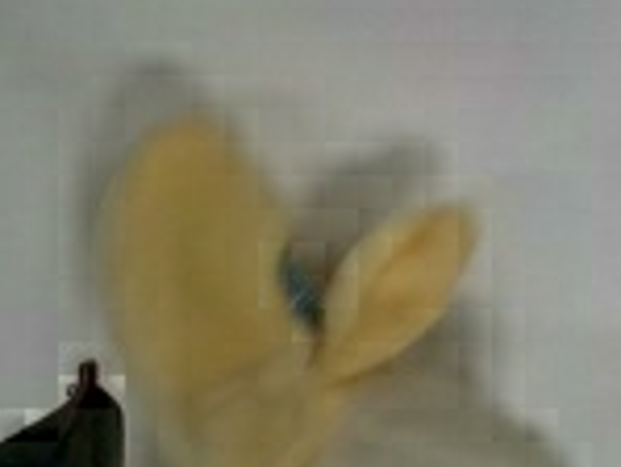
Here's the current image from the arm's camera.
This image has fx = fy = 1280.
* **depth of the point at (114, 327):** 25.9 cm
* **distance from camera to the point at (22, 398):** 24.9 cm
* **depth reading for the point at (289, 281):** 26.5 cm
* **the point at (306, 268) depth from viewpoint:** 26.6 cm
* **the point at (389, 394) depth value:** 27.1 cm
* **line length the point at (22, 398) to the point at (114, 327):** 2.3 cm
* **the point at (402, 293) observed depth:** 26.4 cm
